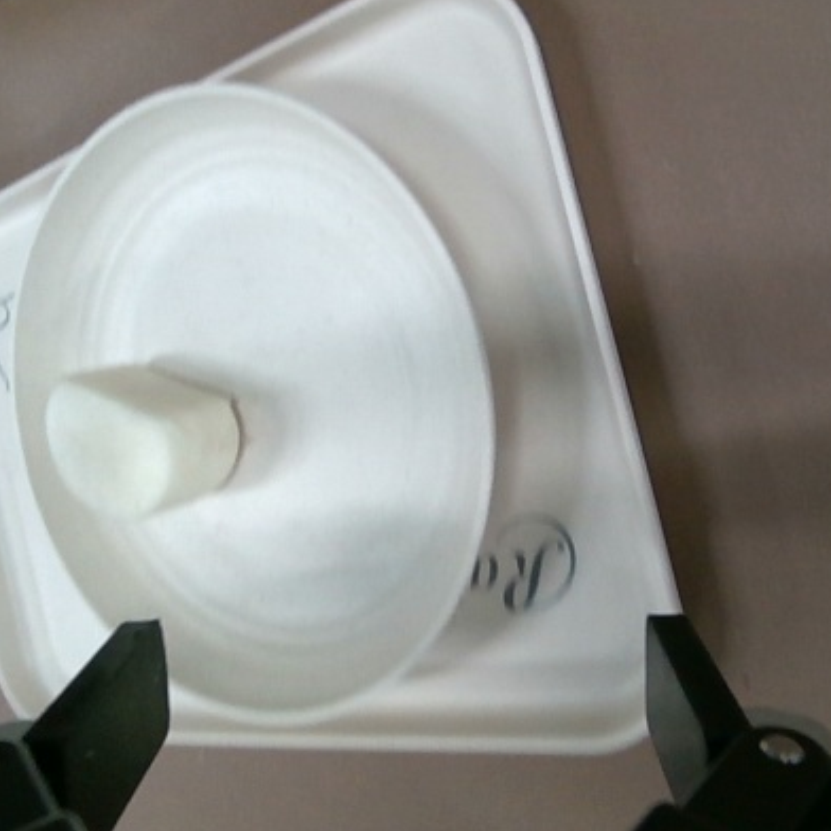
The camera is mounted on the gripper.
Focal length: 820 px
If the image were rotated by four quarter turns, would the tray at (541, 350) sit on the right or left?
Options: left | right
right
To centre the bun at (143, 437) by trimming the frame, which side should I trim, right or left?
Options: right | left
right
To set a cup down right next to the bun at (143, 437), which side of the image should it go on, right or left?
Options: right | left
left
